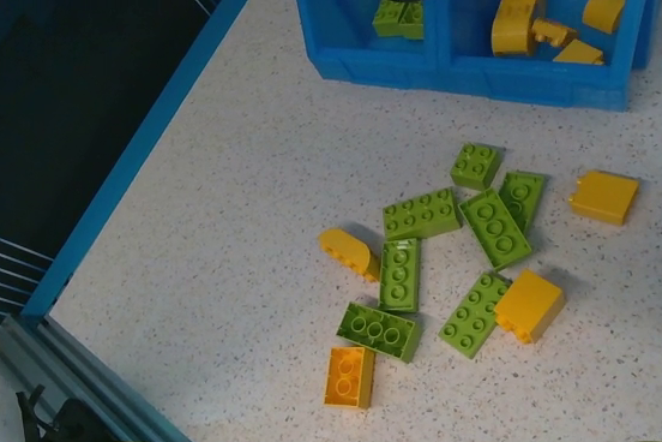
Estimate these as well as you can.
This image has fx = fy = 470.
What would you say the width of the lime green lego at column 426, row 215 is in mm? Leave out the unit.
36
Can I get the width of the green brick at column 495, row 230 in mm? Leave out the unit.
30
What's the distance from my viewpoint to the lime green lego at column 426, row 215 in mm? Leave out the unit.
399
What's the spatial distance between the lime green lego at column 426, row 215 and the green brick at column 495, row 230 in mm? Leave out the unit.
63
